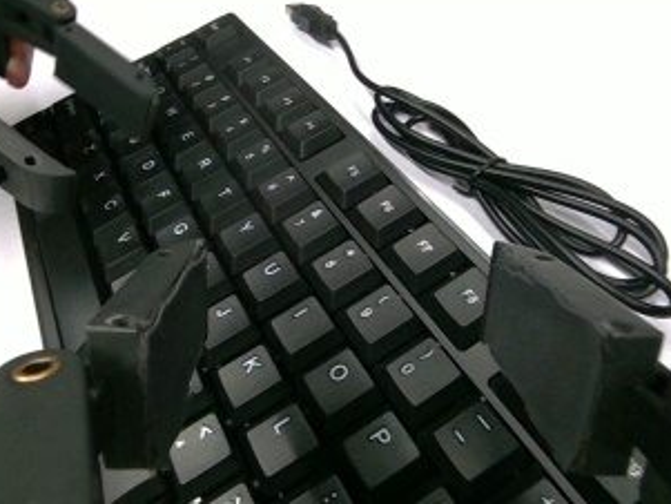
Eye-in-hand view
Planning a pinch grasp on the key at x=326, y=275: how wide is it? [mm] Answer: The span of the key at x=326, y=275 from edge to edge is 17mm.
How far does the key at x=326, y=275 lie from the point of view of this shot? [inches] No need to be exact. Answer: The key at x=326, y=275 has a depth from the camera of 5in.
